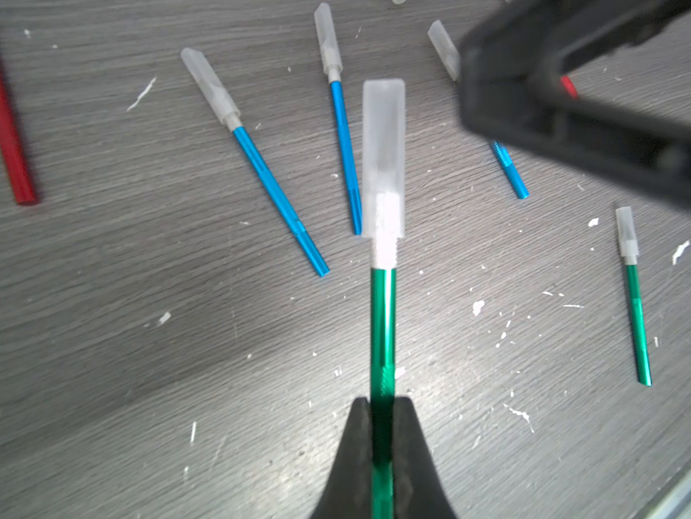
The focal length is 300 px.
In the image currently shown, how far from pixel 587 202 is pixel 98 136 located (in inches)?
13.60

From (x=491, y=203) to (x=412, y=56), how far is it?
0.391 ft

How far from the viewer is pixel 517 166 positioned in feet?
0.743

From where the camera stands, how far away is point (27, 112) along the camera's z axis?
16.6 cm

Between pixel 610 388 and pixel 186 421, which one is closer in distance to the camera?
pixel 186 421

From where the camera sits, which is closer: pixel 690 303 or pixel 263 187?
pixel 263 187

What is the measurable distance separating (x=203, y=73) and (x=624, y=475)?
401 mm

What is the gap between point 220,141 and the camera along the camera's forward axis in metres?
0.184

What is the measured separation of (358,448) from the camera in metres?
0.074

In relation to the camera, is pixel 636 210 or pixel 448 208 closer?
pixel 448 208

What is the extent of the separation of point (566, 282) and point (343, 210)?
0.617ft

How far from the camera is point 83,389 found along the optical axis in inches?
6.36

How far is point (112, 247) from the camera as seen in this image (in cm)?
16.8

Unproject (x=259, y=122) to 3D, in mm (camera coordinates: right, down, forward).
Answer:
(-52, -79, 189)

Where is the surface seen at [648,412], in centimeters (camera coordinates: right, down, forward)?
(25.6, 12.1, 23.4)

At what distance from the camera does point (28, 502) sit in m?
0.155

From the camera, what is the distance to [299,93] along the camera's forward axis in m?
0.196

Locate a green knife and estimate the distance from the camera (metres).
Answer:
[383, 323], 0.081 metres
